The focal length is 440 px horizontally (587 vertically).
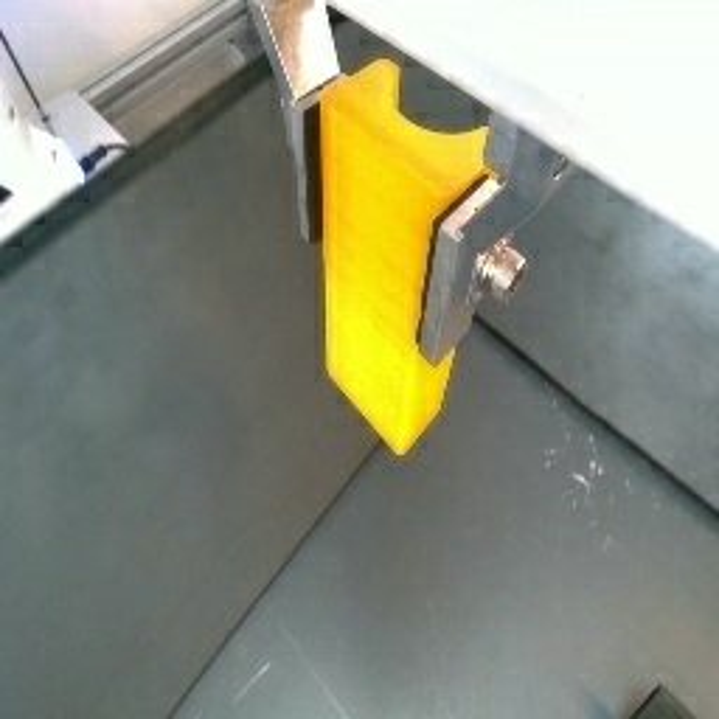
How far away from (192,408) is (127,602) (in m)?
0.093

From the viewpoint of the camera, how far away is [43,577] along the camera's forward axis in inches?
9.33

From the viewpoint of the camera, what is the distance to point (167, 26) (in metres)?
0.695

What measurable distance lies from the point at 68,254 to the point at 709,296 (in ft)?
1.357

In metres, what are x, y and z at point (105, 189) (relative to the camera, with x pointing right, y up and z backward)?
(-0.141, 0.074, -0.250)

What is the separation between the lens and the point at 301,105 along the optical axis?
0.134 meters

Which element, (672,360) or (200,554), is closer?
(200,554)

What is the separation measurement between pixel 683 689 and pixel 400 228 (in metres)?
0.304

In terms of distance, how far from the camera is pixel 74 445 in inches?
9.53

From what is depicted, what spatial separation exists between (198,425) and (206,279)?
0.069 meters

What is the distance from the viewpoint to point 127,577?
0.259 metres

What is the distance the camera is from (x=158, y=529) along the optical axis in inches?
10.50

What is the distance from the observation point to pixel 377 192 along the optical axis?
0.132 metres

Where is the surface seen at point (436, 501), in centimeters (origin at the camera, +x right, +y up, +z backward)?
(6.5, -7.9, -33.4)

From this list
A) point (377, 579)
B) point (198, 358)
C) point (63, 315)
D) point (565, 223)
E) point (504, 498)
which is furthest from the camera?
point (565, 223)

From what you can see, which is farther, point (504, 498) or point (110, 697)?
point (504, 498)

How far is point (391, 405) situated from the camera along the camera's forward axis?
0.177 m

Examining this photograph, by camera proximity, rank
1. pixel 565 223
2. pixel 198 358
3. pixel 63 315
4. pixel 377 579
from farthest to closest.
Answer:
pixel 565 223 > pixel 377 579 > pixel 198 358 > pixel 63 315

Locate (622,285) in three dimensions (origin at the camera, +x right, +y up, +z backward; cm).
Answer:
(20.9, 4.5, -33.6)

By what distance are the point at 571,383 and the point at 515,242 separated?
0.327 ft

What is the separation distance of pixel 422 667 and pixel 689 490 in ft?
0.733

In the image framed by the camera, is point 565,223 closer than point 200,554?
No

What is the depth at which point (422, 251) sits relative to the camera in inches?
5.06
